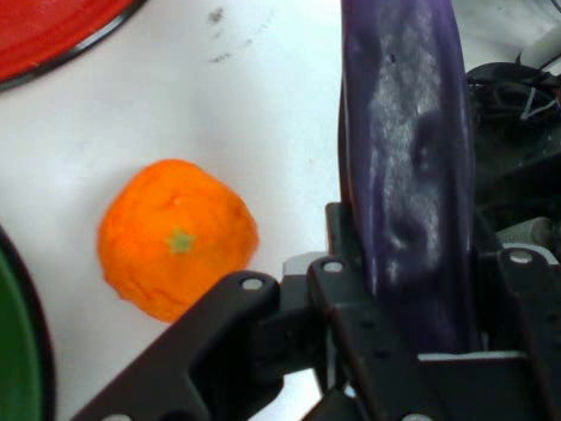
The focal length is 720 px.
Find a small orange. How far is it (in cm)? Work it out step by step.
Location: (177, 230)
Opposite edges: (118, 293), (225, 186)
Apparent size = sqrt((225 - 118)^2 + (293 - 186)^2) = 151 px
Actual size: about 5.4 cm
Distance = focal length * actual size / apparent size = 720 * 5.4 / 151 = 25.7 cm
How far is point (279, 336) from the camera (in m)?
0.142
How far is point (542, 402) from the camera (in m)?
0.102
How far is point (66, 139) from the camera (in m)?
0.299
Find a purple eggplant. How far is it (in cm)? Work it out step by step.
Location: (406, 95)
Opposite edges: (344, 115), (468, 107)
Apparent size = sqrt((468 - 344)^2 + (115 - 107)^2) = 124 px
Actual size: about 2.9 cm
Distance = focal length * actual size / apparent size = 720 * 2.9 / 124 = 16.8 cm
